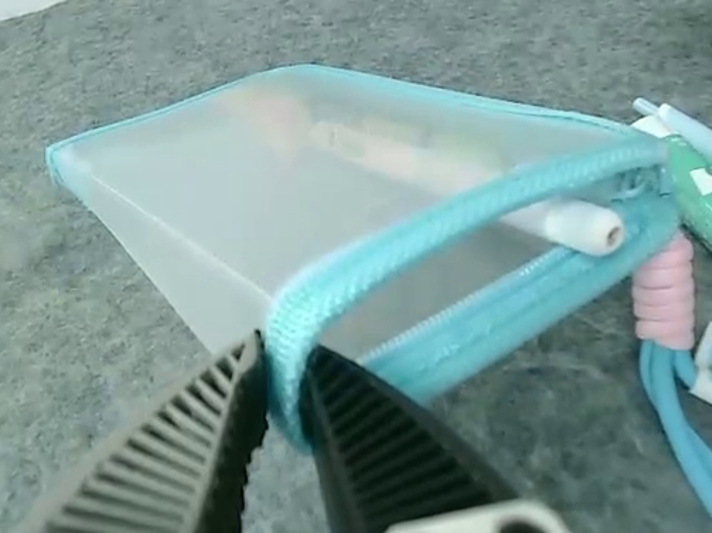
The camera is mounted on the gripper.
Looking at this photo, what's the depth of the point at <167, 328>, in centimetres? ~21.8 centimetres
Looking at this photo, what's the depth of the point at <629, 410>, in centimetres? ~17.8 centimetres
Looking at this photo, what's the depth of the point at <622, 153>, in centimetres? ~13.9 centimetres
Looking at this photo, what's the depth of the point at <707, 479>, in centimetres? ~16.4 centimetres
Looking at this photo, what's the depth of the point at <605, 438>, in centimetres? ~17.6 centimetres
Looking at this photo, what's the depth of the point at <176, 58>, in centimetres? ~29.9 centimetres
Given 20 centimetres, is the point at <399, 6> nearer the camera than that? No
What is the distance between the point at <399, 6> and the point at <629, 410>, measured point to point, in centimetres? ~20.2 centimetres
